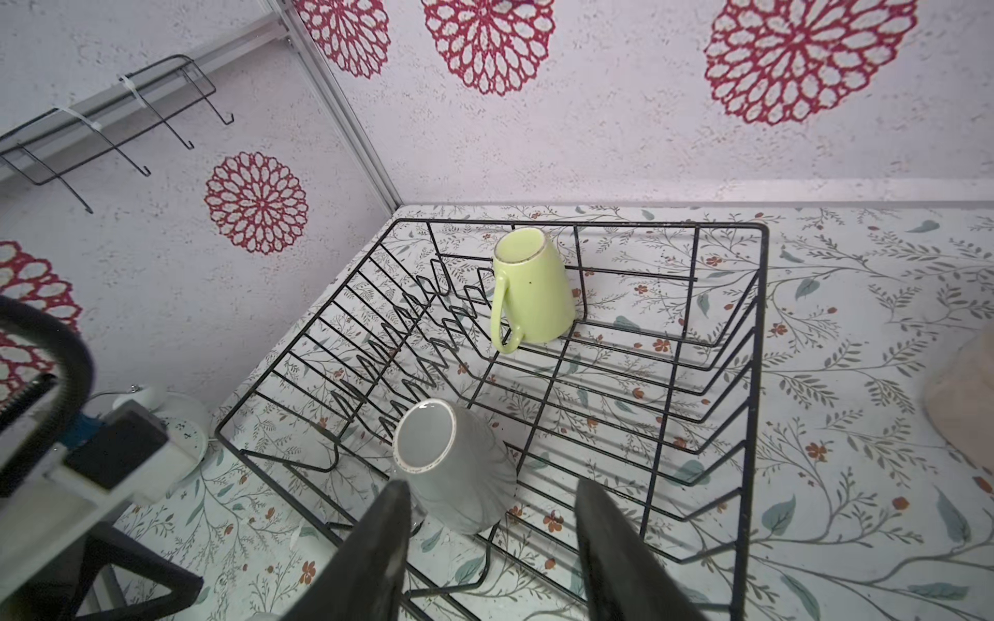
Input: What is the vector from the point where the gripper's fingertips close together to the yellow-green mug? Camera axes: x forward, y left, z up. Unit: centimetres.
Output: (26.3, -4.1, 5.9)
